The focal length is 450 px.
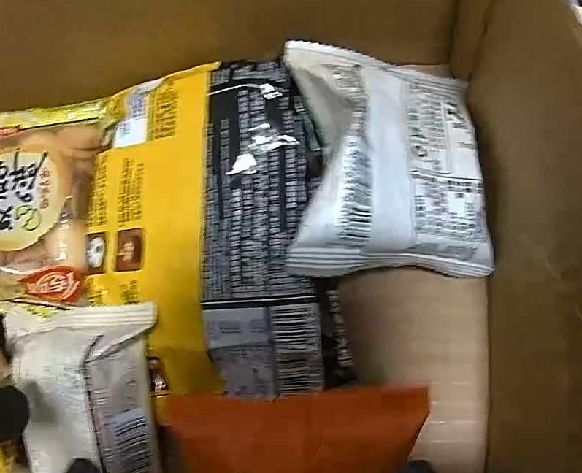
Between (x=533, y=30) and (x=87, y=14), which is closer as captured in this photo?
(x=533, y=30)

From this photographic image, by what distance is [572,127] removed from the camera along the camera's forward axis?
115 mm

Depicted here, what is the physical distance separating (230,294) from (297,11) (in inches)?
5.45

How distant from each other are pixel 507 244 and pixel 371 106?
0.254 feet

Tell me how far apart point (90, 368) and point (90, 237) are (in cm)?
6.0

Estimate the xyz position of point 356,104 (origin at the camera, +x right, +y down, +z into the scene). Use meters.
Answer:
(0.026, -0.053, 0.173)

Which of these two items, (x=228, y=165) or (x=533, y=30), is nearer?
(x=533, y=30)

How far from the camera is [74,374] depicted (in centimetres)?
16.1

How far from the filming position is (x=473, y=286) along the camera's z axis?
191 millimetres

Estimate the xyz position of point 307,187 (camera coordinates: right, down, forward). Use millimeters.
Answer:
(6, -19, 170)

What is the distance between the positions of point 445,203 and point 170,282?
4.44 inches

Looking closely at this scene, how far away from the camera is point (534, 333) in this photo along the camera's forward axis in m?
0.143

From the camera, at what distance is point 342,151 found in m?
0.165

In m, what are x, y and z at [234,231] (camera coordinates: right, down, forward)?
(-0.022, -0.002, 0.173)

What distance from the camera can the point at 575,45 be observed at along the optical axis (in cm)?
10.4

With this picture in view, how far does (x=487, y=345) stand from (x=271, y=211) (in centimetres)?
11.0

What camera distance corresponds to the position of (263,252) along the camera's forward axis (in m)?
0.169

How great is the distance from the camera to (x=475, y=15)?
173 mm

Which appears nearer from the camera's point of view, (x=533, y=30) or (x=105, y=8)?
(x=533, y=30)

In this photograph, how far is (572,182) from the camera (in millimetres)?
119

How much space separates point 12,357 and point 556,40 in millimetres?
248
